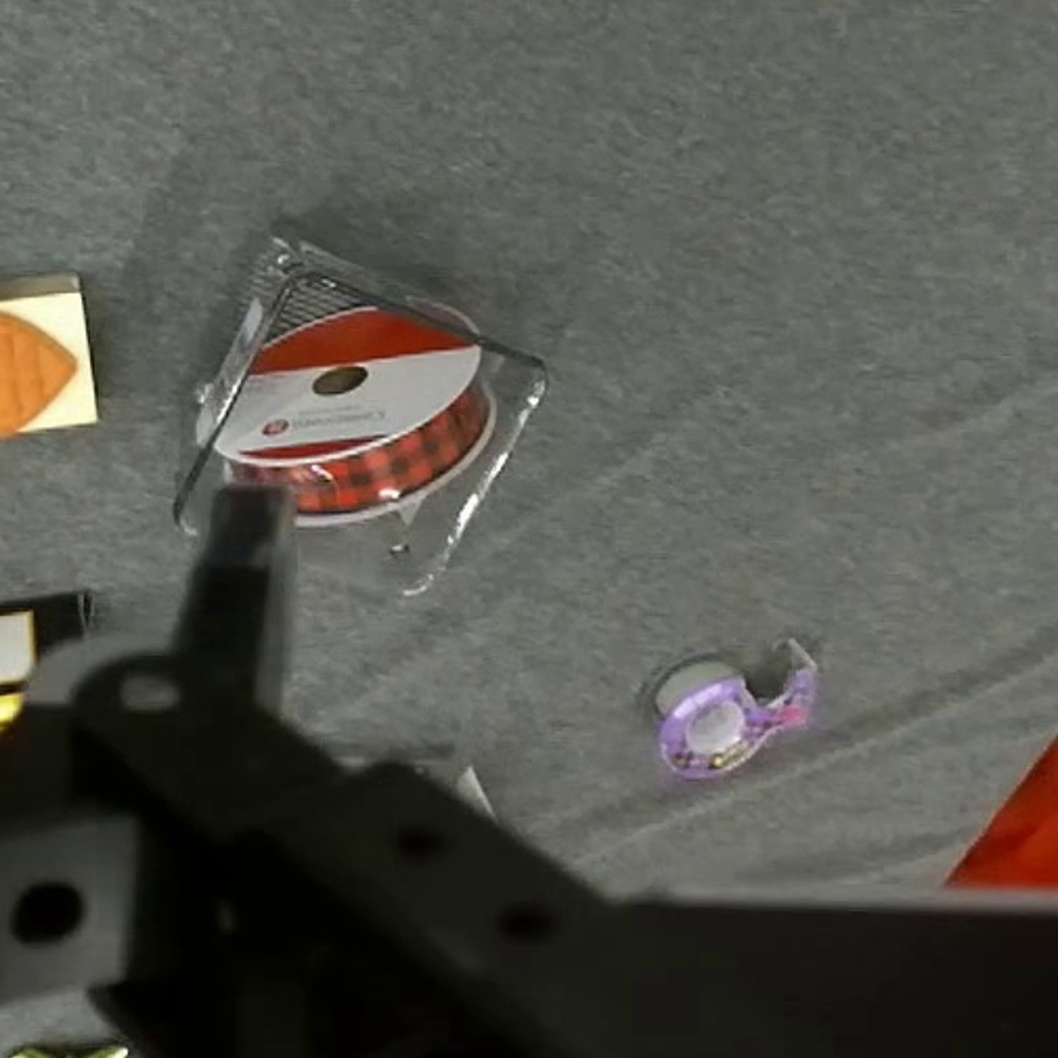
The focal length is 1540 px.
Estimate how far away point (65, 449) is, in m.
0.574
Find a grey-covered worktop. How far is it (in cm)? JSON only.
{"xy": [870, 42], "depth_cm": 58.1}
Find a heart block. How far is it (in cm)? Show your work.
Pixel: (11, 373)
Edge pixels: (0, 283), (25, 434)
Size in pixels = sqrt((25 - 0)^2 + (434 - 283)^2) = 153 px
Real size: about 5.5 cm
Depth = focal length * real size / size in pixels = 1540 * 5.5 / 153 = 55.4 cm
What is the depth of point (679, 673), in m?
0.706
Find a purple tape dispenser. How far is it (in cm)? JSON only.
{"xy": [711, 719], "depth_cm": 71.0}
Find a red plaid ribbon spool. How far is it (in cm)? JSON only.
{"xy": [361, 401], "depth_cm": 50.6}
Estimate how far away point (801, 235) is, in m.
0.614
